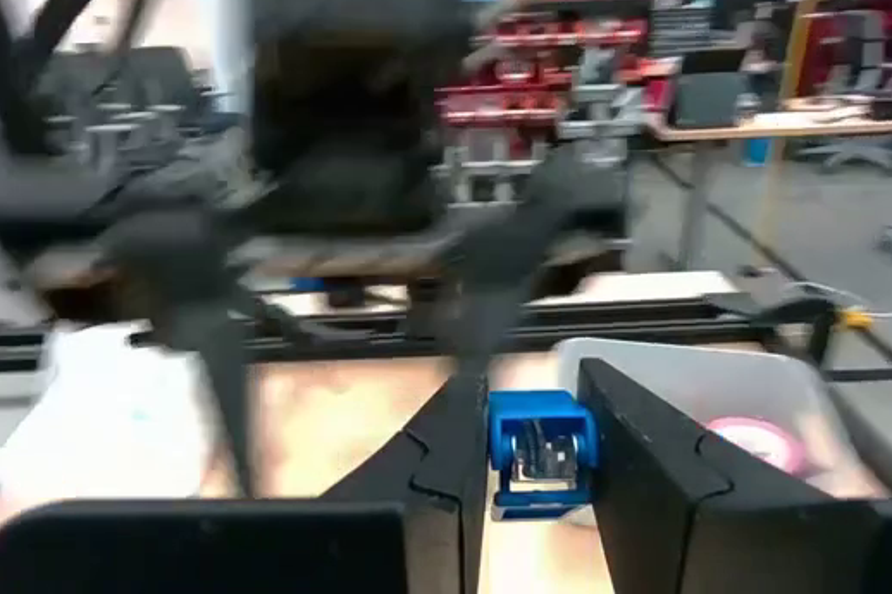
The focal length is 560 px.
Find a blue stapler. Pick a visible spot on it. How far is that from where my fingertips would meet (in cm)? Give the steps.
Where the fingertips would meet: at (531, 384), depth: about 10.9 cm
Blue stapler: at (539, 451), depth: about 9.1 cm
Forward = object depth - fingertip depth = 9.1 - 10.9 = -1.8 cm
Right of the fingertips: about 0.0 cm
Down from the fingertips: about 0.8 cm
Straight-line distance = sqrt(forward^2 + right^2 + down^2) = sqrt((-1.8)^2 + 0.0^2 + 0.8^2) = 2.0 cm
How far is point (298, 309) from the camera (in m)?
0.692
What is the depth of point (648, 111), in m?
2.171
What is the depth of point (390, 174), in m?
0.171
